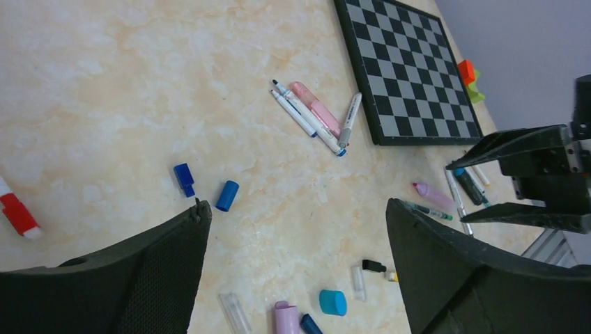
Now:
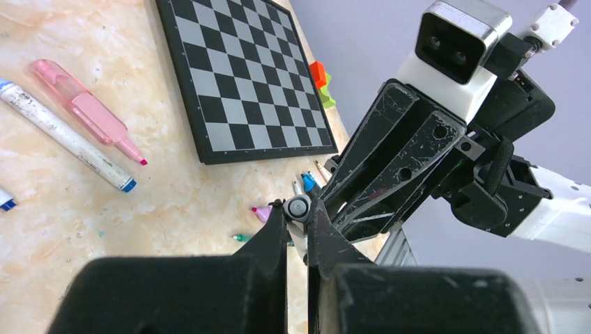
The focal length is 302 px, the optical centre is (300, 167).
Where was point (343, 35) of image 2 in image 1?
[492, 30]
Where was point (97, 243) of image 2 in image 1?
[323, 191]
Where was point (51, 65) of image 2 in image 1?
[300, 84]
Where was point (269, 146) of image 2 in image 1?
[424, 135]
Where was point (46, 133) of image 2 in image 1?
[298, 123]
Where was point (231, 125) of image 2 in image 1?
[395, 117]
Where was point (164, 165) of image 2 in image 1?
[354, 146]
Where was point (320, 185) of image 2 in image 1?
[468, 171]
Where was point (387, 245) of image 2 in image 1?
[540, 240]
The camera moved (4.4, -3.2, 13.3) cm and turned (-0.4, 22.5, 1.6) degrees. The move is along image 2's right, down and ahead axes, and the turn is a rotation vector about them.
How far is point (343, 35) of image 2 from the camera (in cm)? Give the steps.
In image 1: (492, 30)
Lens distortion: small
With the camera's turn undone = (492, 30) rotated by (0.4, -22.5, -1.6) degrees = (350, 44)
Shift in y = 44 − 35 = 9 px, too small to triangulate
Depth ≈ 71.1 cm
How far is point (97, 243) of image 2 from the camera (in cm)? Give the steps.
In image 1: (323, 191)
Lens distortion: small
With the camera's turn undone = (323, 191) rotated by (0.4, -22.5, -1.6) degrees = (202, 191)
Shift in x = 202 − 97 = 105 px
Pixels from centre = 202 − 300 = -98 px
Depth = (focal length × move right − pixels from centre × move ahead) / shift = (302 × 4.4 − (-98) × 13.3) / 105 = (1328.8 − (-1303.4)) / 105 = 2632.2 / 105 = 25.1 cm
